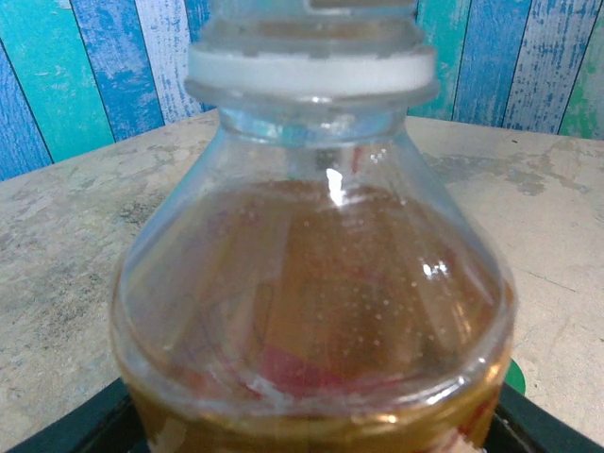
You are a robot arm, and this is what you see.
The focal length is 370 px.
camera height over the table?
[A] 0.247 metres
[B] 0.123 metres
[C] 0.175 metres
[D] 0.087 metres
[C]

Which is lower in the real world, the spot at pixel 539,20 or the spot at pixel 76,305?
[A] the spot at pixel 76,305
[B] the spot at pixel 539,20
[A]

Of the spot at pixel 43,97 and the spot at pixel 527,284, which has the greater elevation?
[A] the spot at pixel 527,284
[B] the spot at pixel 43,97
[B]

